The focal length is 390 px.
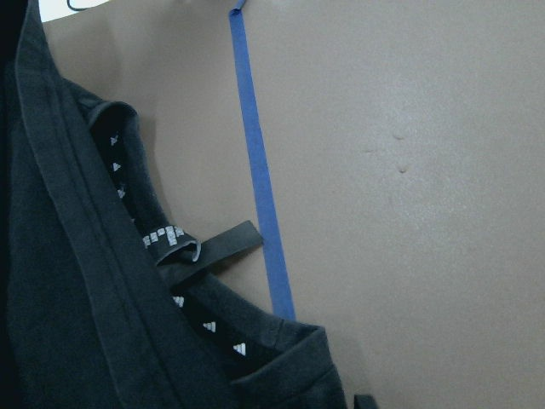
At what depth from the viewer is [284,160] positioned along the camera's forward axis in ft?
0.734

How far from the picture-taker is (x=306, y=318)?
0.181 m

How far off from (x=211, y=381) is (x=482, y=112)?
19.4 cm

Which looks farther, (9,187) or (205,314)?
(9,187)

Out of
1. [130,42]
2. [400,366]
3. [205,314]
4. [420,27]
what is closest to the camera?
[400,366]

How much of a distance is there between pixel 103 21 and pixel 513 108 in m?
0.300

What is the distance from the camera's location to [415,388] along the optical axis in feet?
0.524

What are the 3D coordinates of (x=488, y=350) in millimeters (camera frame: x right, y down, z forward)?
(88, 61, 161)

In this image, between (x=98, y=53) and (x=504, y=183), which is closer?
(x=504, y=183)

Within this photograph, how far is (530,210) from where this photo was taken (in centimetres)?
18.6

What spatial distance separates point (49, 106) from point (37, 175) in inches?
1.68

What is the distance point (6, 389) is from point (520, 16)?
345 mm

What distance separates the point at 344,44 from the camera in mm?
256

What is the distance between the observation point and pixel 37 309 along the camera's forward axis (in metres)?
0.194

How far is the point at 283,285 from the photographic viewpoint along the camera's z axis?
19.1 cm

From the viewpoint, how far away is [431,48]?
242 millimetres

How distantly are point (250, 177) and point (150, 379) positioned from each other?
4.43 inches

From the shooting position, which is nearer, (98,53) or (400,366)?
(400,366)

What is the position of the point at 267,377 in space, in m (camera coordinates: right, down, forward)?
(-0.002, 0.072, 0.163)

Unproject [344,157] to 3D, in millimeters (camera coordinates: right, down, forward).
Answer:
(39, -25, 217)

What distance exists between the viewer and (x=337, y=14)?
0.887ft

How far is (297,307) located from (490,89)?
6.37 inches

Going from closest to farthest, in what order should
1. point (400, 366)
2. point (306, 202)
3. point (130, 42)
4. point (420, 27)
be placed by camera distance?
point (400, 366), point (306, 202), point (420, 27), point (130, 42)
